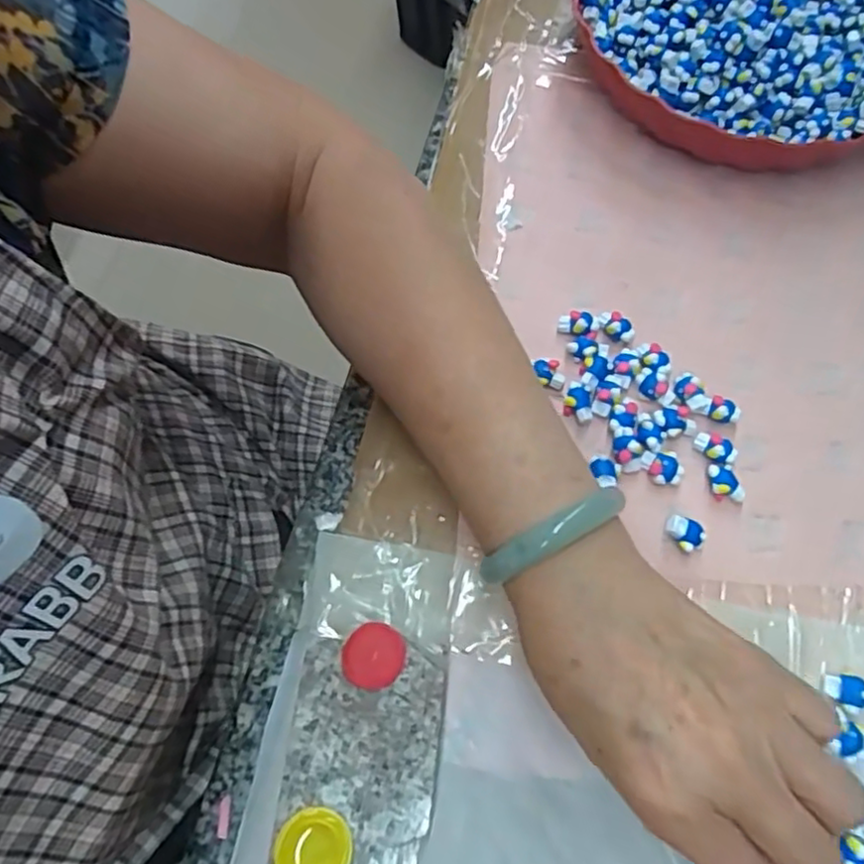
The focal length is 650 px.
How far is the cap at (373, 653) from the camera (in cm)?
27.4
